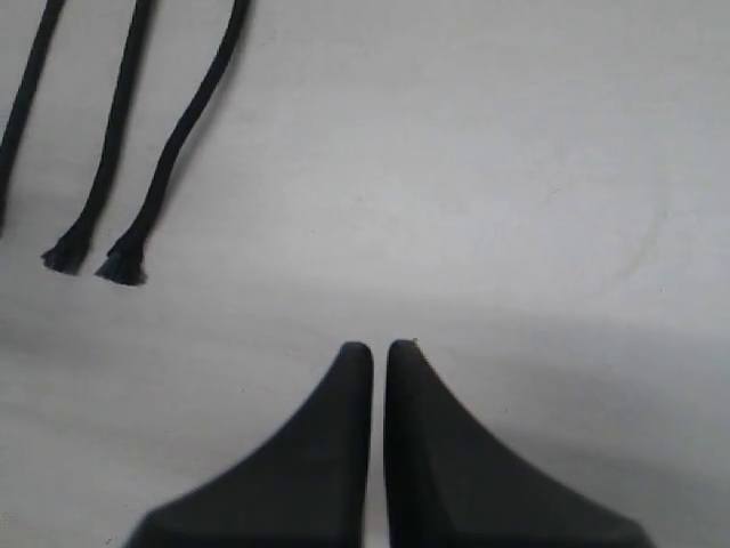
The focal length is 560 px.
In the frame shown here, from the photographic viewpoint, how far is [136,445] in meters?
0.27

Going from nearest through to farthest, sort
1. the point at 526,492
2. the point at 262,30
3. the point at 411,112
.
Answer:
the point at 526,492
the point at 411,112
the point at 262,30

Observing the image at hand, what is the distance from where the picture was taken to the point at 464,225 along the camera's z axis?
9.02 inches

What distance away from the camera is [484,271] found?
0.739ft

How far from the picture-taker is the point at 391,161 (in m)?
0.24

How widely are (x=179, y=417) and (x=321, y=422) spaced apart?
206 mm

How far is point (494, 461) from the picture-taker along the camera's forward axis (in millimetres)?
72

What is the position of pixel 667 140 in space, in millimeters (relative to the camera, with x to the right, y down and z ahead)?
(112, -41, 209)

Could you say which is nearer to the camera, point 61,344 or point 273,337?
point 273,337

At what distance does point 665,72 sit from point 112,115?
9.84 inches

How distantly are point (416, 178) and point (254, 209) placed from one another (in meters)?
0.08

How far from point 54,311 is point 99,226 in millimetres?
50

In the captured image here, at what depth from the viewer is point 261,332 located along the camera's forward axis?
25.4 cm

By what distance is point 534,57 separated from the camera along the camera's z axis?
226mm

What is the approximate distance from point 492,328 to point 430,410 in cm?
14.2

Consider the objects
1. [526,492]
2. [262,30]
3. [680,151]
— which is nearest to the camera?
[526,492]

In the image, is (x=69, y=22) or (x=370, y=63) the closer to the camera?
(x=370, y=63)

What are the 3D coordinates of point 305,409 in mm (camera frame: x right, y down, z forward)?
(-9, 24, 87)

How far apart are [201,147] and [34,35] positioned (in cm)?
12.6

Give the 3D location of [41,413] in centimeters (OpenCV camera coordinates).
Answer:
(-16.4, 8.3, 29.0)

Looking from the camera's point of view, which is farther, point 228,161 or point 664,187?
point 228,161

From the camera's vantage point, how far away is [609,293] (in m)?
0.21

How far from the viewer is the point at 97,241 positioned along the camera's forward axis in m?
0.29
